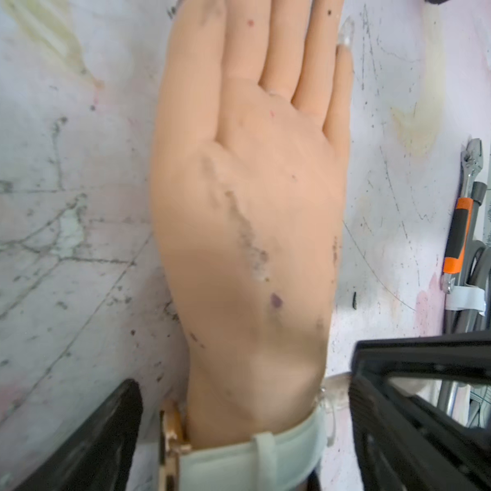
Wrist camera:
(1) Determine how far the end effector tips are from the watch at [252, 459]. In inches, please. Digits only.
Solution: 0.7
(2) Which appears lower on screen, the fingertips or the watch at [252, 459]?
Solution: the watch at [252, 459]
